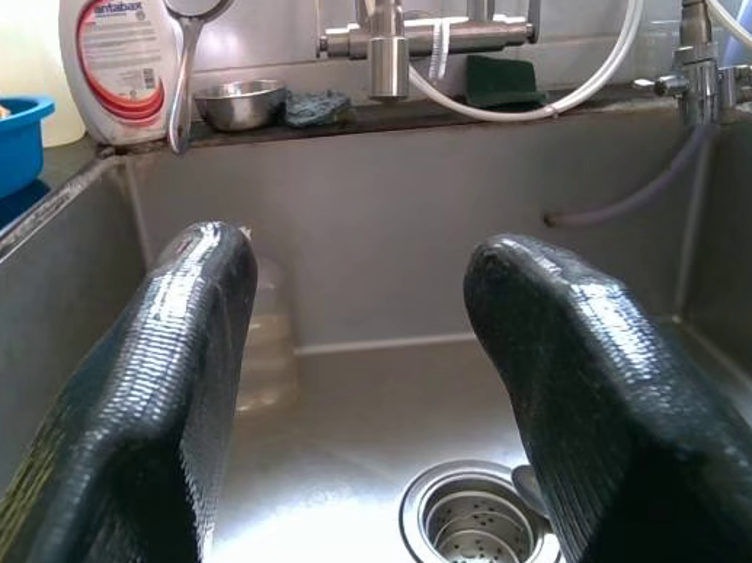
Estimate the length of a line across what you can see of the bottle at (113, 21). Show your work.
Physical size ≈ 8.6 cm
Edge pixels: (60, 27), (168, 16)
Size in pixels = √((168 - 60)² + (27 - 16)²) = 109 px
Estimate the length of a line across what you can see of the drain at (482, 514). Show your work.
Physical size ≈ 9.3 cm
Edge pixels: (402, 514), (536, 514)
Size in pixels = 536 - 402 = 134 px
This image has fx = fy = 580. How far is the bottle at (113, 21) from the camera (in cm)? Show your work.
Depth = focal length × physical size / size in pixels = 580 × 8.6 / 109 = 45.8 cm
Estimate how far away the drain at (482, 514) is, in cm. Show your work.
Depth = focal length × physical size / size in pixels = 580 × 9.3 / 134 = 40.3 cm
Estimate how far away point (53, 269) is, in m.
0.367
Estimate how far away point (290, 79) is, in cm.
54.4
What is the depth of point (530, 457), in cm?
8.2
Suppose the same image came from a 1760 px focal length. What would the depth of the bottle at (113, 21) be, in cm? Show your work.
Depth = focal length × physical size / size in pixels = 1760 × 8.6 / 109 = 138.9 cm
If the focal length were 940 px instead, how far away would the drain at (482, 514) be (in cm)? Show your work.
Depth = focal length × physical size / size in pixels = 940 × 9.3 / 134 = 65.2 cm
